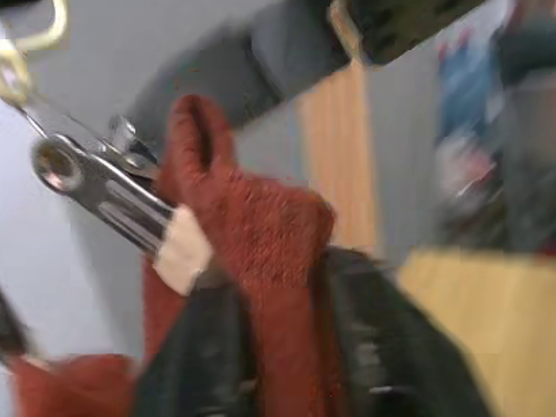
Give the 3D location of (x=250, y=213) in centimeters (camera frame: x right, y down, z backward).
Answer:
(-0.5, 0.1, -9.0)

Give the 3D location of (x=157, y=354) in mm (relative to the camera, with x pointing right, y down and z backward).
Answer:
(-17, 21, -76)

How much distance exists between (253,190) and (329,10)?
0.08 meters

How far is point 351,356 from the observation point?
0.07 meters

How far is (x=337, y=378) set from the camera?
74 mm

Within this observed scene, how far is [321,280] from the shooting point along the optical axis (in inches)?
3.33

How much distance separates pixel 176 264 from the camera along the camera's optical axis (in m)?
0.12

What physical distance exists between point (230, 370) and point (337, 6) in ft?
0.34

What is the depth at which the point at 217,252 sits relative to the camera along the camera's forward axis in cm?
8.9

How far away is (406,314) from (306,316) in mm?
15

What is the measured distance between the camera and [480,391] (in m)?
0.07

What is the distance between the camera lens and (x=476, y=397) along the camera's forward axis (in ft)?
0.22

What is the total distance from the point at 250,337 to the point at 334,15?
98 millimetres

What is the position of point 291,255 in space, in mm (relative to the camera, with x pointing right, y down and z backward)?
(2, 8, -87)

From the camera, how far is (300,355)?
3.11 inches

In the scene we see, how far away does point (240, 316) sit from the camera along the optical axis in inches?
3.13
